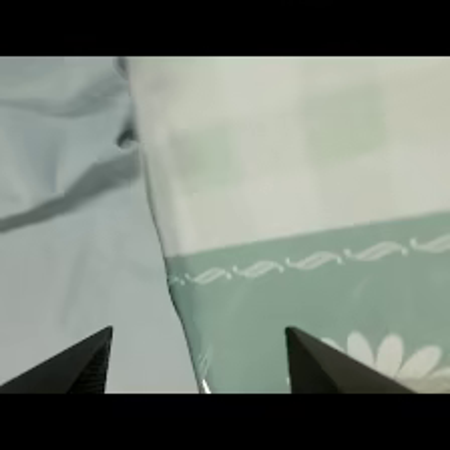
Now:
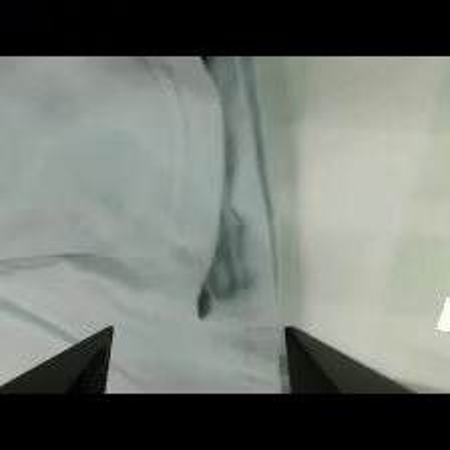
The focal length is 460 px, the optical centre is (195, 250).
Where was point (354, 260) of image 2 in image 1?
[187, 163]
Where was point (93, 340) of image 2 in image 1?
on the gripper
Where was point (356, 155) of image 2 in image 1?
[155, 86]
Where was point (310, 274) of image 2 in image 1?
[168, 186]
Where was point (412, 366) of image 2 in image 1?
[258, 238]
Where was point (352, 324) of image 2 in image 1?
[209, 218]
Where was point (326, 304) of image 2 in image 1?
[187, 207]
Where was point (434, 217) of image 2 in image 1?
[213, 112]
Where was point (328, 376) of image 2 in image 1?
on the gripper
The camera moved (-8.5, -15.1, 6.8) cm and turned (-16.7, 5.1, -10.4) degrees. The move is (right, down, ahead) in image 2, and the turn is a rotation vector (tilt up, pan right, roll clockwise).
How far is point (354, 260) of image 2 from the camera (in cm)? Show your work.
In image 1: (187, 163)
Lens distortion: small
Corrected for the turn = (187, 163) rotated by (16.7, -5.1, 10.4) degrees = (174, 7)
Shift in y = 7 − 260 = -253 px
Pixels from centre = 7 − 250 = -243 px
Depth = (focal length × move down − pixels from centre × move ahead) ÷ shift = (460 × (-15.1) − (-243) × 6.8) ÷ (-253) = (-6946 − (-1652.4)) ÷ (-253) = -5293.6 ÷ (-253) = 20.9 cm
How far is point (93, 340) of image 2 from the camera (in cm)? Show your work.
In image 1: it moves with the camera, so can't triangulate
Estimated depth ≈ 17.6 cm
